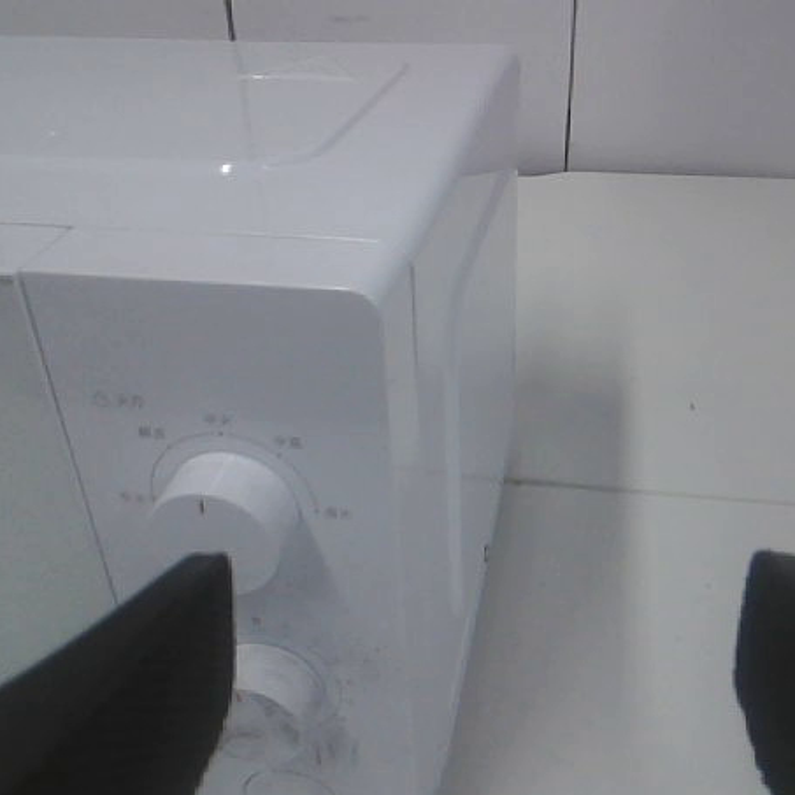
Gripper-to-microwave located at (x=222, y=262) alignment offset, please. In mm, please. Use a full sentence.
In the plane normal to the approach direction, the tool must move to align with the microwave by 66 mm to the left and 22 mm up.
Sideways move to line up with the round button located at (x=222, y=504), please. In mm, please. Use a full sentence.
Relative to the jaws, the side-to-side position of the round button located at (x=222, y=504) is 68 mm to the left.
What's the forward offset of the microwave from the fingertips along the tool axis, in mm? Use a full sentence.
Ignoring sideways offset, the microwave is ahead of the fingertips along the gripper's axis by 121 mm.
Quick check: fingertips to the round button located at (x=222, y=504), along the approach axis, how far, in mm? Use a full sentence.
The approach-axis offset between the TCP and the round button located at (x=222, y=504) is 104 mm.
